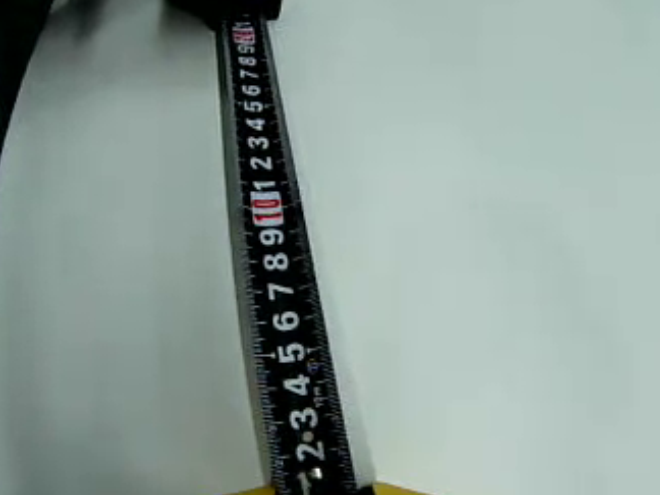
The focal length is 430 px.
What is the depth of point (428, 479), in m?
0.125
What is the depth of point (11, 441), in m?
0.125
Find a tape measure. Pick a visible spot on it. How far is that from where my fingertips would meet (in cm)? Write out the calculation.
Where the fingertips would meet: pixel (336, 470), depth ≈ 12.5 cm
Tape measure: pixel (286, 341), depth ≈ 11.8 cm
Ahead = object depth − fingertip depth = 11.8 − 12.5 = -0.7 cm
Right of the fingertips ≈ -1.4 cm
Down from the fingertips ≈ -4.3 cm
Distance = √(ahead² + right² + down²) = √((-0.7)² + (-1.4)² + (-4.3)²) = 4.6 cm
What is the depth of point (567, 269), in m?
0.149
